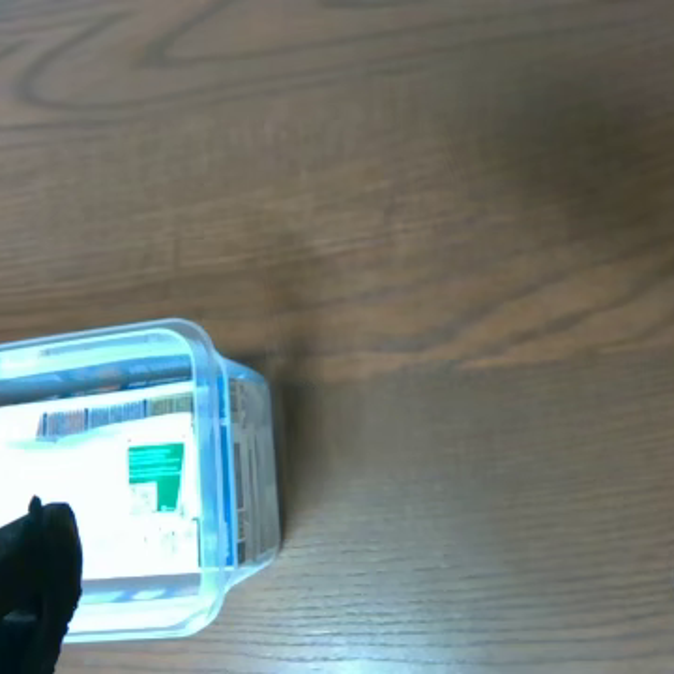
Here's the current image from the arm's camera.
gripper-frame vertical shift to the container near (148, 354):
down: 0.06 m
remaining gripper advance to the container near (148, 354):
0.19 m
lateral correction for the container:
left
